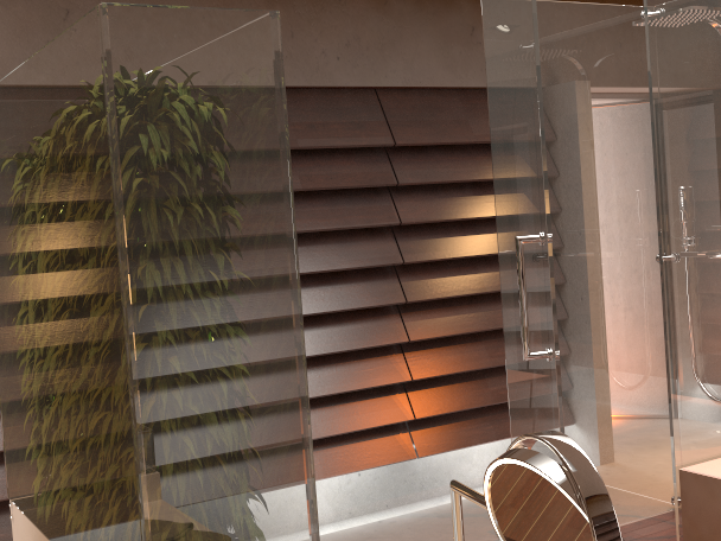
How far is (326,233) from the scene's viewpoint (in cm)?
496

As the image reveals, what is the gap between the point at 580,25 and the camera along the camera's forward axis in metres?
4.26

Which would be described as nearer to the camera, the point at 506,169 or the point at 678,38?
the point at 678,38

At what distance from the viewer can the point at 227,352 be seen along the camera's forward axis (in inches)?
81.7

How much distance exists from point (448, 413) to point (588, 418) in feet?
3.38

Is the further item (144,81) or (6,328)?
(6,328)

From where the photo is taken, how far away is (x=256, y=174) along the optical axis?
210cm

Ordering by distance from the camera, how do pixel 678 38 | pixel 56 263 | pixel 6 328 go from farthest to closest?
pixel 678 38 > pixel 6 328 > pixel 56 263

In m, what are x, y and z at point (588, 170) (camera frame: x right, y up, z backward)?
(0.95, 0.42, -4.29)

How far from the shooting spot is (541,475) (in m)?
0.84

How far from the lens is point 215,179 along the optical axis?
206 cm

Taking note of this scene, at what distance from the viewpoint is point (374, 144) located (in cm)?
497

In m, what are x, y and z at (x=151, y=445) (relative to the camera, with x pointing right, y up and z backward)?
(-0.39, -0.33, -2.01)

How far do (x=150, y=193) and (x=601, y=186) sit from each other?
272 cm

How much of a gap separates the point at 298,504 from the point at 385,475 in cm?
313

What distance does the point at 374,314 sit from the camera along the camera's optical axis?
507 centimetres

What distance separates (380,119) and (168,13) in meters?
3.09

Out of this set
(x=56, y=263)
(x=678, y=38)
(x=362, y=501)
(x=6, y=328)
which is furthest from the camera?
(x=362, y=501)

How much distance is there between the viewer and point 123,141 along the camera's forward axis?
1978 millimetres

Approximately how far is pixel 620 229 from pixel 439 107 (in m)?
1.30

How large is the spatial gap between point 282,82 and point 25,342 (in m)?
1.16

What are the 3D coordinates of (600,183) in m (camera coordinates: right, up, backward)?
(1.00, 0.36, -4.32)
